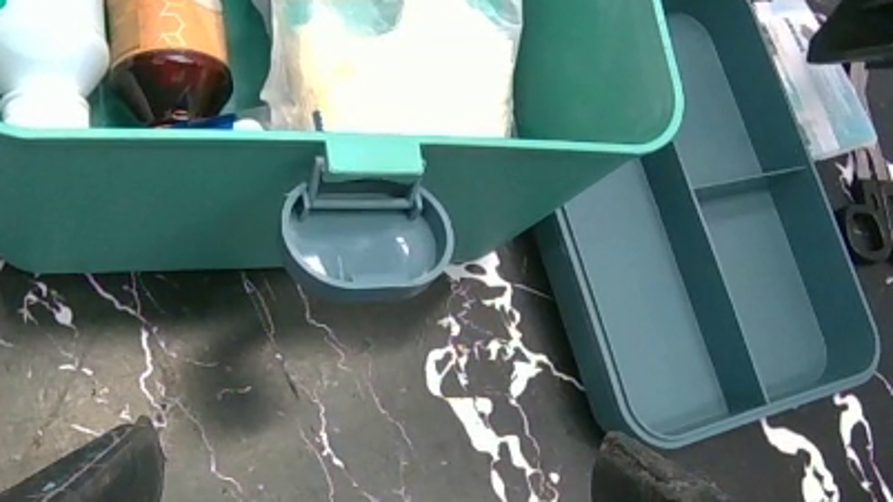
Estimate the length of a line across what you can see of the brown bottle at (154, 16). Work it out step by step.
Real size ≈ 4.0 cm
Edge pixels: (109, 22), (221, 8)
Size in the image = √((221 − 109)² + (22 − 8)²) = 113 px
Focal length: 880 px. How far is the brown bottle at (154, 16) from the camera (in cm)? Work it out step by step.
Distance = focal length × real size / size in the image = 880 × 4.0 / 113 = 31.2 cm
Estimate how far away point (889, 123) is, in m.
0.494
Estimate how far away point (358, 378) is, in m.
0.347
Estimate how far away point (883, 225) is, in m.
0.466
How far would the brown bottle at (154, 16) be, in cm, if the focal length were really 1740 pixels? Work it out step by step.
Distance = focal length × real size / size in the image = 1740 × 4.0 / 113 = 61.6 cm
